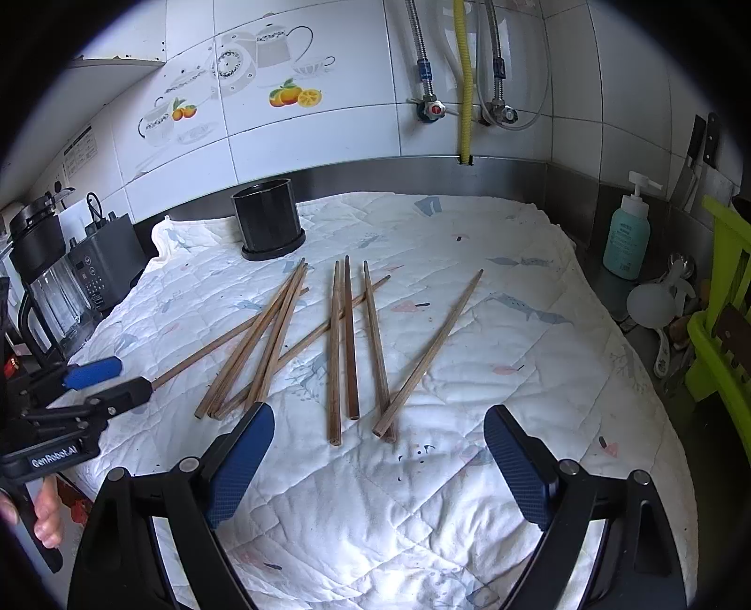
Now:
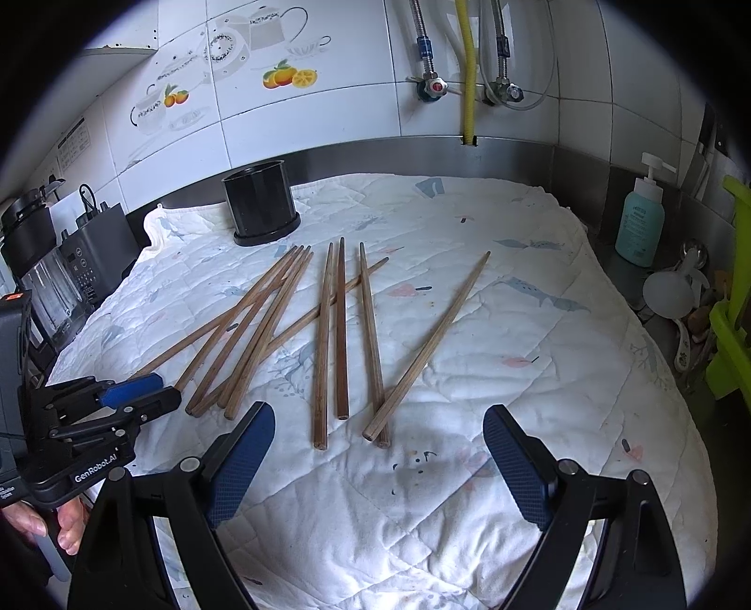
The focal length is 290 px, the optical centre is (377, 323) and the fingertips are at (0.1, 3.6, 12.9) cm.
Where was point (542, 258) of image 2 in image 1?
[532, 274]
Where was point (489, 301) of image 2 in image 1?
[481, 317]
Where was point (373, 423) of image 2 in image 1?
[381, 422]
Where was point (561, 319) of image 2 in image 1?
[546, 332]
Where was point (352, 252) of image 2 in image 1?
[357, 270]
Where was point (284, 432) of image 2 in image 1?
[303, 432]
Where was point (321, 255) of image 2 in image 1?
[328, 271]
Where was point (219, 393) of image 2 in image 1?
[242, 399]
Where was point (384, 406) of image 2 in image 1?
[390, 408]
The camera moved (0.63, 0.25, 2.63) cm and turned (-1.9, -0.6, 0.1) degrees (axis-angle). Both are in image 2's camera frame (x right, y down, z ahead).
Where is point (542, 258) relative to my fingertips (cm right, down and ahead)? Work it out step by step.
Same point in image 1: (532, 274)
Lens distortion: too large to triangulate
Depth by eye ≈ 25.2 cm
Right of the camera ≈ 16.7 cm
Down from the camera ≈ -6.6 cm
From the fingertips = (right, down, depth) − fingertips = (16.7, -6.6, 25.2) − (0.1, 3.6, 12.9) = (16.6, -10.2, 12.3) cm
If I closed now, would that point be between the fingertips? no
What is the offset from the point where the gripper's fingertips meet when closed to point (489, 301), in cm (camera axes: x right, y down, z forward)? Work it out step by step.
Same point in image 1: (481, 317)
Lens distortion: small
With the camera's turn undone = (481, 317) rotated by (1.9, 0.6, -0.1) degrees = (485, 307)
Disparity in y = 307 − 301 = 6 px, too small to triangulate
Depth by eye ≈ 21.0 cm
Right of the camera ≈ 8.6 cm
Down from the camera ≈ -1.7 cm
From the fingertips = (right, down, depth) − fingertips = (8.6, -1.7, 21.0) − (0.1, 3.6, 12.9) = (8.5, -5.3, 8.1) cm
If I closed now, would that point be between the fingertips? no
